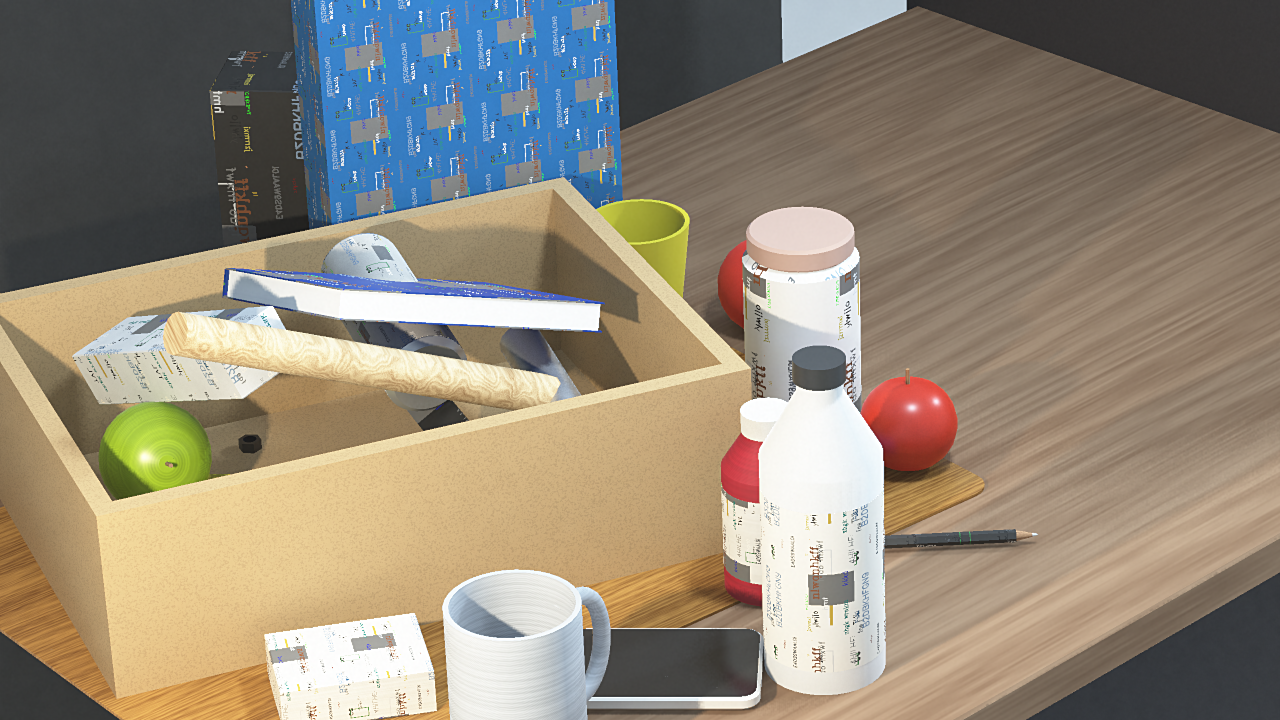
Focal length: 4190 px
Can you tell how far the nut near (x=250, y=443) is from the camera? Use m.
Roughly 2.65 meters
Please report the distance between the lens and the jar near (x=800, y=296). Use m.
Roughly 2.58 meters
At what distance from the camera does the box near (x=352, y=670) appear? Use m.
Roughly 2.36 meters
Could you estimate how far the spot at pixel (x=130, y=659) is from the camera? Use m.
Roughly 2.39 meters
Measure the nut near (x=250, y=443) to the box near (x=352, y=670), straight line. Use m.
Roughly 0.32 meters
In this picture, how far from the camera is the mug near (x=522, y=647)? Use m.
Roughly 2.24 meters
